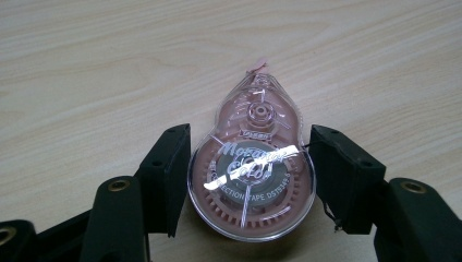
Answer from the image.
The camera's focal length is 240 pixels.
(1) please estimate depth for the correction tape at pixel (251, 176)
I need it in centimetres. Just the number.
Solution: 8.1
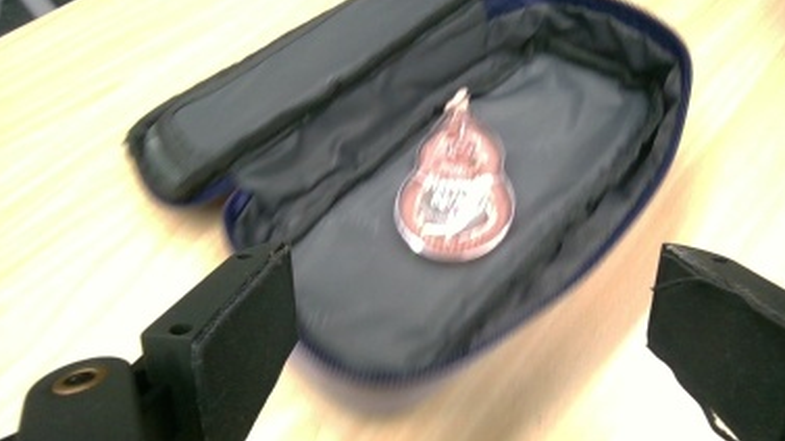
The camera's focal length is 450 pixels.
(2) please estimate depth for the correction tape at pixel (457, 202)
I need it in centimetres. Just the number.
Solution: 20.9
